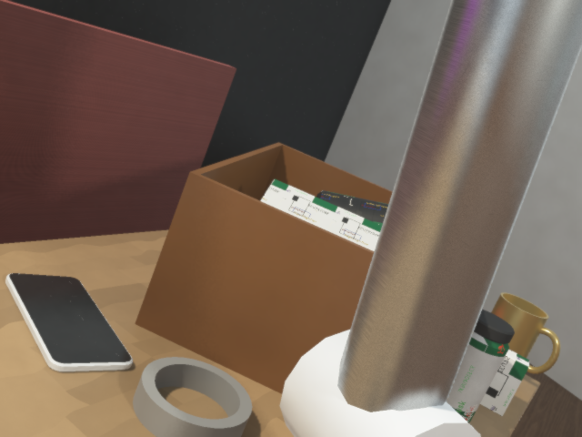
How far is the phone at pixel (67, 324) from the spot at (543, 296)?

3.245 meters.

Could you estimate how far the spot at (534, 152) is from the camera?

0.329 meters.

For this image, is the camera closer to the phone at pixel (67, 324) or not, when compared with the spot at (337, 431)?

No.

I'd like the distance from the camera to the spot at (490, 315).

0.739 meters.

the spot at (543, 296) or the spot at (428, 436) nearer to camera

The spot at (428, 436).

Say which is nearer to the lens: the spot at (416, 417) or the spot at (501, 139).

The spot at (501, 139).

